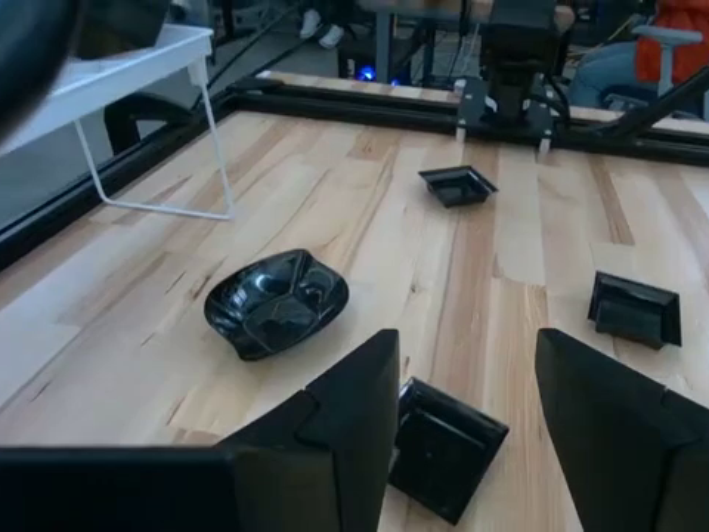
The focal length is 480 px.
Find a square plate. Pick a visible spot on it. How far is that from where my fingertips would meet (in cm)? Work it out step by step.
Where the fingertips would meet: pixel (471, 354), depth ≈ 11.0 cm
Square plate: pixel (446, 445), depth ≈ 24.9 cm
Ahead = object depth - fingertip depth = 24.9 - 11.0 = 13.9 cm
Right of the fingertips ≈ 0.0 cm
Down from the fingertips ≈ 7.2 cm
Straight-line distance = √(ahead² + right² + down²) = √(13.9² + 0.0² + 7.2²) = 15.7 cm
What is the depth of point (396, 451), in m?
0.246
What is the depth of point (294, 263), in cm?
33.0
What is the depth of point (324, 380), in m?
0.078
